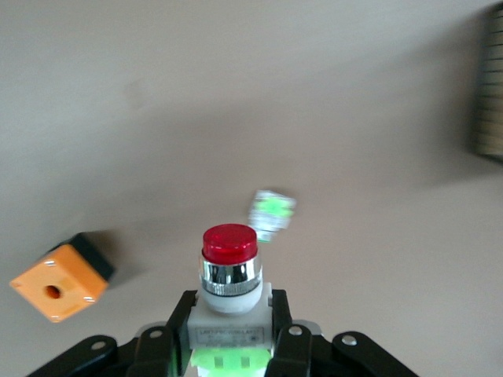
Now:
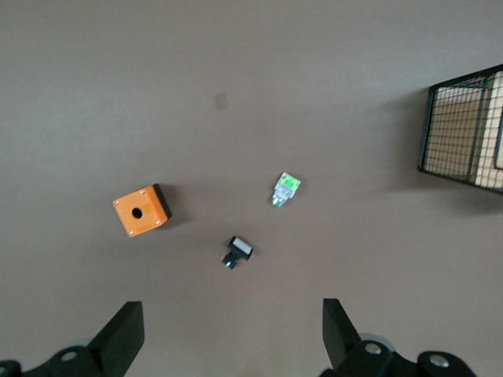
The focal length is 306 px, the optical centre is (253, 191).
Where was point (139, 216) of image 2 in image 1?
[57, 295]
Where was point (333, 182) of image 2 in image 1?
[341, 189]
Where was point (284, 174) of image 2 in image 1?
[263, 194]
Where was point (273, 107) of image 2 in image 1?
[226, 89]
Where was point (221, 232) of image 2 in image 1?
[189, 280]
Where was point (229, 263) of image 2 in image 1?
hidden
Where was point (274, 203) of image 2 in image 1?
[256, 238]
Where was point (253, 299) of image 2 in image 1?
hidden
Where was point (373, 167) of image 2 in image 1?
[401, 157]
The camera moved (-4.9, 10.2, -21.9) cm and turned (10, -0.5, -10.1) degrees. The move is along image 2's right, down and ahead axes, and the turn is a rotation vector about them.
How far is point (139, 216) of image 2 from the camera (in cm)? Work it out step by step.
Match in image 1: (57, 295)
Lens distortion: small
Corrected for the turn = (57, 295) rotated by (-10, 0.5, 10.1) degrees = (27, 318)
Parallax in x = 27 − 139 = -112 px
Pixels from centre = 27 − 253 = -226 px
Depth = (focal length × move right − pixels from centre × move ahead) / parallax = (306 × (-4.9) − (-226) × (-21.9)) / (-112) = (-1499.4 − 4949.4) / (-112) = -6448.8 / (-112) = 57.6 cm
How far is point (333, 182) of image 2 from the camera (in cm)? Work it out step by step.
Match in image 1: (341, 189)
Lens distortion: small
Corrected for the turn = (341, 189) rotated by (-10, 0.5, 10.1) degrees = (340, 259)
Parallax in y = 259 − 182 = 77 px
Pixels from centre = 259 − 191 = 68 px
Depth = (focal length × move down − pixels from centre × move ahead) / parallax = (306 × 10.2 − 68 × (-21.9)) / 77 = (3121.2 − (-1489.2)) / 77 = 4610.4 / 77 = 59.9 cm
